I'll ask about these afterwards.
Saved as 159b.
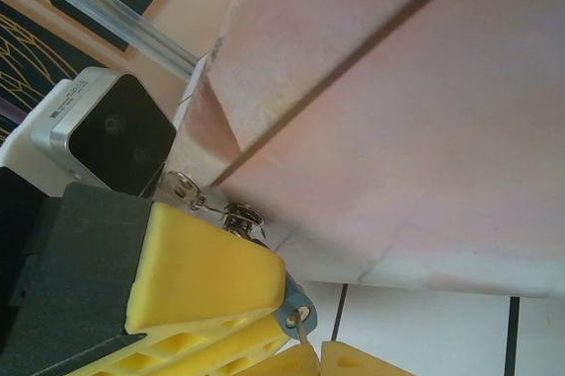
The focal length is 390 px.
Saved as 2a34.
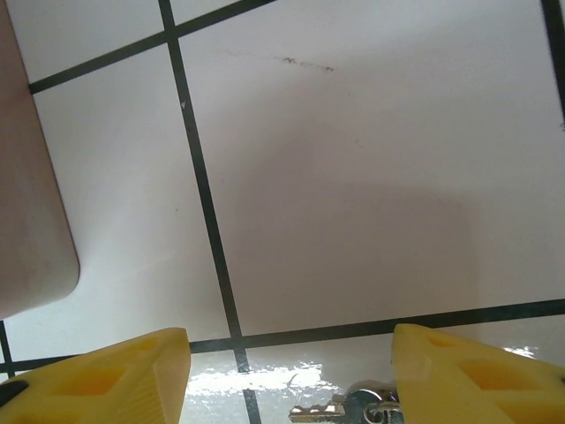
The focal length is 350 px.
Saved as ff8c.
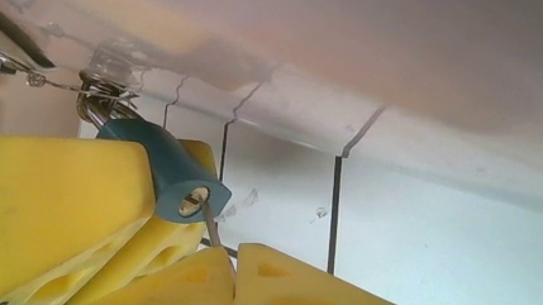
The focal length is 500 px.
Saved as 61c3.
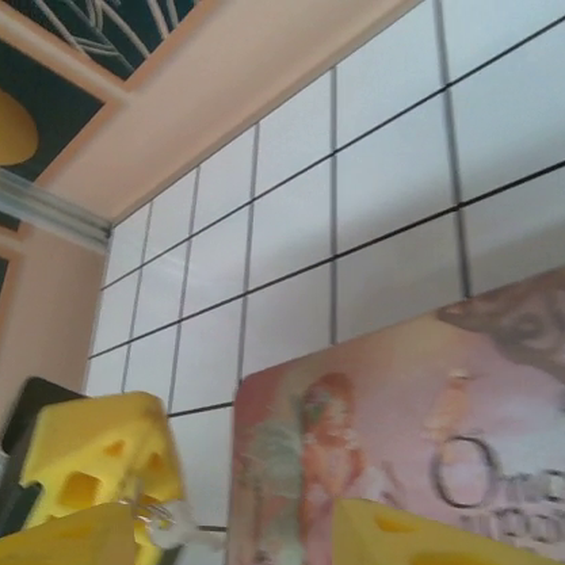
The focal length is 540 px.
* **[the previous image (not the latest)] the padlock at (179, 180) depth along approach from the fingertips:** 22 mm
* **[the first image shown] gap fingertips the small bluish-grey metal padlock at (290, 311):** 23 mm
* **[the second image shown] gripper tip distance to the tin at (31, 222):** 91 mm
